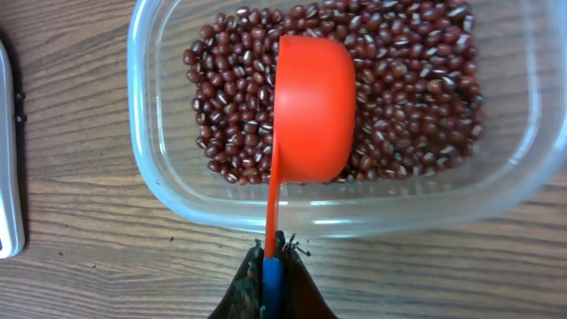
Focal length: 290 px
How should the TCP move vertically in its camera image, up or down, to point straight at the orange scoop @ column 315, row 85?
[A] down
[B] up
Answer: B
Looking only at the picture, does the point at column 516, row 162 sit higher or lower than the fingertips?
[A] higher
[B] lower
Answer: A
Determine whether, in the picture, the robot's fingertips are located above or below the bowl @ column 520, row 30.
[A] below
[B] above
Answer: A
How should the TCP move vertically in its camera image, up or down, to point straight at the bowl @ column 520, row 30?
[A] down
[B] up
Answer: B
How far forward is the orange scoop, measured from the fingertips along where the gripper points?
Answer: 30mm
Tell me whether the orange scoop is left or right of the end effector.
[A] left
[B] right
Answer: B
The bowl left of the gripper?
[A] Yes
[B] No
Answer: B
